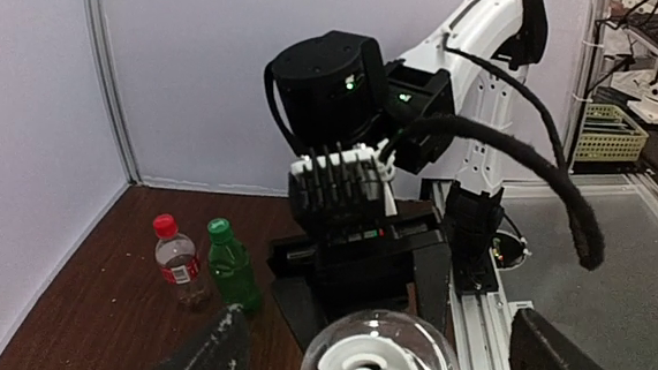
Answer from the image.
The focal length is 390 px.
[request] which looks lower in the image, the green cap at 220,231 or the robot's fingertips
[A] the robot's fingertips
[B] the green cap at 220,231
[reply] A
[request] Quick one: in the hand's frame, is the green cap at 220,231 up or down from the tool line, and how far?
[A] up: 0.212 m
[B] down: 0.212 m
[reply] B
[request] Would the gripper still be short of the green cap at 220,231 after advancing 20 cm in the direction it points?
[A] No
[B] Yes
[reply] B
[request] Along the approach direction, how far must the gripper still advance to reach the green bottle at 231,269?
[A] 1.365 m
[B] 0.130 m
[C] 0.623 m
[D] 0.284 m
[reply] D
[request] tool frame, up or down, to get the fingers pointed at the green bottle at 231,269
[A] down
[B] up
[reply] A
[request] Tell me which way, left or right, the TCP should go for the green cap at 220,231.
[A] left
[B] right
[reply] A
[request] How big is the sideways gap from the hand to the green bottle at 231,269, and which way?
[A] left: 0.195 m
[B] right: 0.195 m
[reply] A
